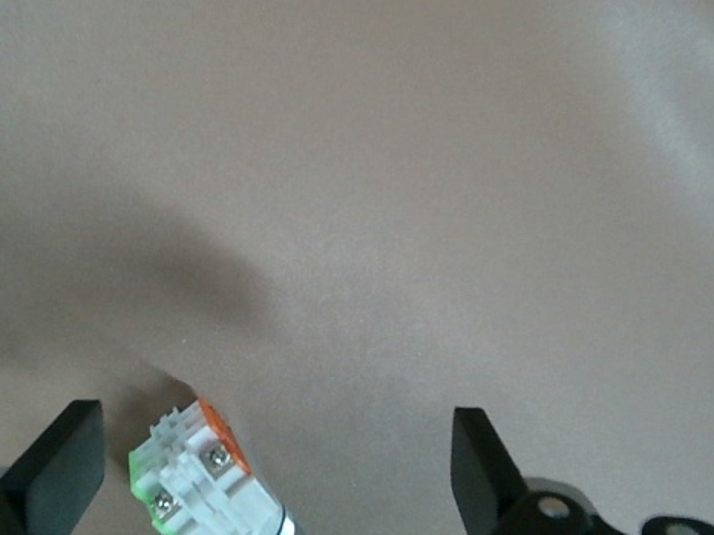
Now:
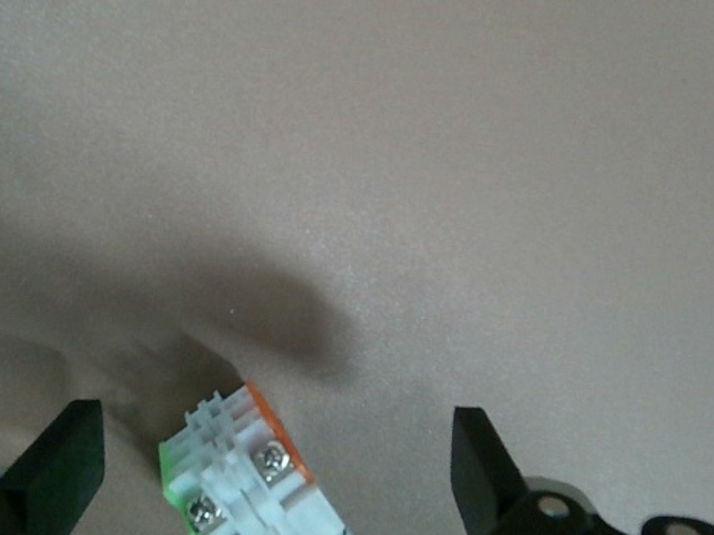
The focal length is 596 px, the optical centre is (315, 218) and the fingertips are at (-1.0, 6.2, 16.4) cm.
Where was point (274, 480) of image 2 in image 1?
[218, 473]
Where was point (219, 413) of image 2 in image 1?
[176, 424]
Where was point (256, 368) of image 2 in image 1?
[207, 386]
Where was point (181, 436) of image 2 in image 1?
[146, 444]
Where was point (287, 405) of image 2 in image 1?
[236, 414]
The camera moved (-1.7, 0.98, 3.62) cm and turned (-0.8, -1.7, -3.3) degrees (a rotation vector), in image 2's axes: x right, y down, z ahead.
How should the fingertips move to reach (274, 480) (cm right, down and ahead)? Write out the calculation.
In image 1: (218, 473)
Lens distortion: small
Without the rotation = (218, 473) rotated by (0.8, 1.7, 3.3) degrees = (222, 457)
Shift in x = 222 - 274 = -52 px
Pixels from centre = 222 - 315 = -93 px
Depth = (focal length * move right - pixels from centre * move ahead) / shift = (596 * (-1.7) - (-93) * 3.62) / (-52) = (-1013.2 - (-336.66)) / (-52) = -676.54 / (-52) = 13.0 cm
Right of the camera = (x - centre x) * depth / focal length = (274 - 315) * 13.0 / 596 = -0.9 cm
Down from the camera = (y - centre y) * depth / focal length = (480 - 218) * 13.0 / 596 = 5.7 cm
From the fingertips = (right, down, depth) - fingertips = (-0.9, 5.7, 13.0) - (-1.0, 6.2, 16.4) = (0.1, -0.5, -3.4) cm
Between the fingers? maybe
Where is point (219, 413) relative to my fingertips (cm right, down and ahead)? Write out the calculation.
In image 1: (176, 424)
Lens distortion: small
Without the rotation = (176, 424) rotated by (0.8, 1.7, 3.3) degrees = (184, 406)
Shift in x = 184 - 219 = -35 px
Pixels from centre = 184 - 315 = -131 px
Depth = (focal length * move right - pixels from centre * move ahead) / shift = (596 * (-1.7) - (-131) * 3.62) / (-35) = (-1013.2 - (-474.22)) / (-35) = -538.98 / (-35) = 15.4 cm
Right of the camera = (x - centre x) * depth / focal length = (219 - 315) * 15.4 / 596 = -2.5 cm
Down from the camera = (y - centre y) * depth / focal length = (413 - 218) * 15.4 / 596 = 5.0 cm
From the fingertips = (right, down, depth) - fingertips = (-2.5, 5.0, 15.4) - (-1.0, 6.2, 16.4) = (-1.5, -1.2, -1.0) cm
Between the fingers? maybe
